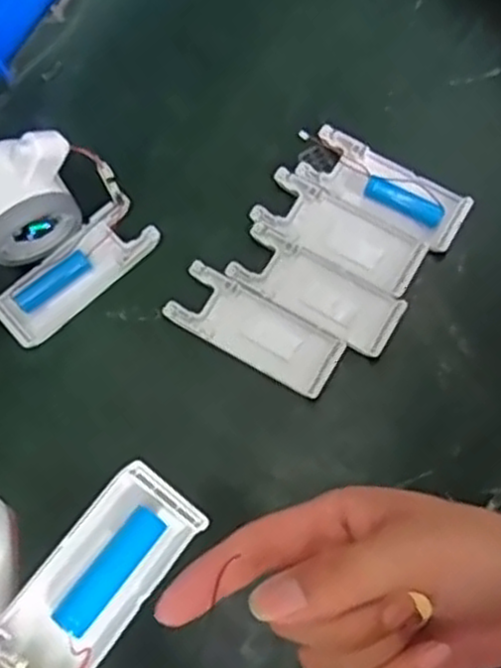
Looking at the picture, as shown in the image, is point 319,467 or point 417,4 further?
point 417,4

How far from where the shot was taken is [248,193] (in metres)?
0.482

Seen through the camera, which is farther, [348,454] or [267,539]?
[348,454]

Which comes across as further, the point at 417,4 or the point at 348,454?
the point at 417,4

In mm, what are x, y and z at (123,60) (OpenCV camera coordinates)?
(-85, -184, 524)

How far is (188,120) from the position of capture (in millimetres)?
511

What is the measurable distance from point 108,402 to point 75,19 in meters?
0.257

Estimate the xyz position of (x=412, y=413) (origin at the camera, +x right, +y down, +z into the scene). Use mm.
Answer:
(96, 47, 448)

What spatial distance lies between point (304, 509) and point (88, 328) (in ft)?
0.706

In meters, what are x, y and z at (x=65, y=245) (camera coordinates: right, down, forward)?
(-0.112, -0.054, 0.478)

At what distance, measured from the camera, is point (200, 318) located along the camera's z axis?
1.522 feet

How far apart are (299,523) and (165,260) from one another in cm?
21.8

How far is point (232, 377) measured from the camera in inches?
18.14

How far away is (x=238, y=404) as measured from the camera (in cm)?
45.8

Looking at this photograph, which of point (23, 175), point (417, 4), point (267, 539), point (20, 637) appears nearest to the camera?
point (20, 637)

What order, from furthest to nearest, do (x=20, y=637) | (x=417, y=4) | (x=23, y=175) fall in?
1. (x=417, y=4)
2. (x=23, y=175)
3. (x=20, y=637)

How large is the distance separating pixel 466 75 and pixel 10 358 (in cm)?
34.1

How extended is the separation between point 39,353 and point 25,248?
63mm

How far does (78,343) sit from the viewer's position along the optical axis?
0.474 m

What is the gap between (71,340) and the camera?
1.554 ft

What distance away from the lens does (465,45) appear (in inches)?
19.87

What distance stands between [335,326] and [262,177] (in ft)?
0.352

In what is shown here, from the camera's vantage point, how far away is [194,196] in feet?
1.586
